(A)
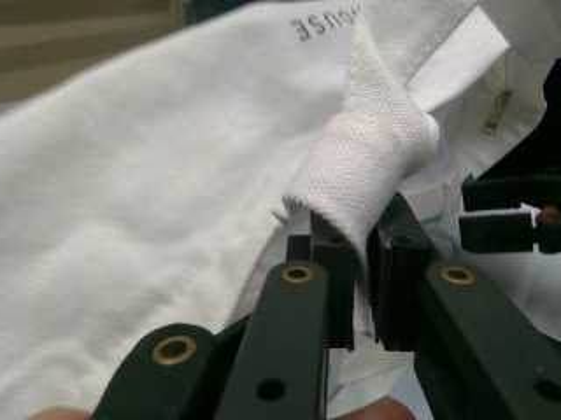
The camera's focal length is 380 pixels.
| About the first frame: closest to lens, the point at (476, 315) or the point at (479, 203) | The point at (476, 315) |
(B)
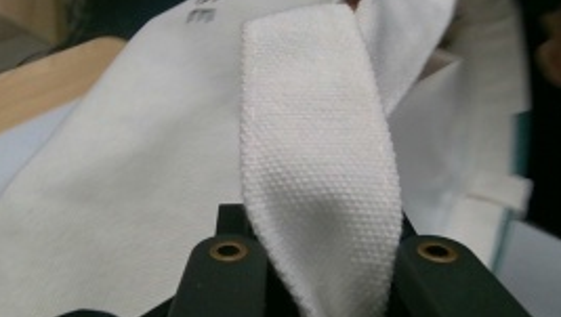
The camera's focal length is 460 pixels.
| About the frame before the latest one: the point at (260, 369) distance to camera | 0.054 m |
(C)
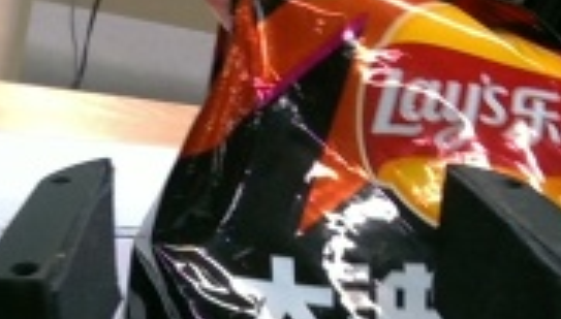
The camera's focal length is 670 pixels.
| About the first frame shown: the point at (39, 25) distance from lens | 1.347 m |
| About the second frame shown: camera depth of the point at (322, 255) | 0.081 m |
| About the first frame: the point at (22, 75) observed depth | 1.376 m |
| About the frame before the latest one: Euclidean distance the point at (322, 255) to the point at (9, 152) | 0.335 m |
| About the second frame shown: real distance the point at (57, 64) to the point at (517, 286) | 0.480 m |
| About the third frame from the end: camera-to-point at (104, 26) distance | 1.510 m |
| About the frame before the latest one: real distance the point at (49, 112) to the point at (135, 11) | 1.198 m |
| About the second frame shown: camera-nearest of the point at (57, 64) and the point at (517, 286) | The point at (517, 286) |
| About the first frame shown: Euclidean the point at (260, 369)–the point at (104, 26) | 1.760 m |
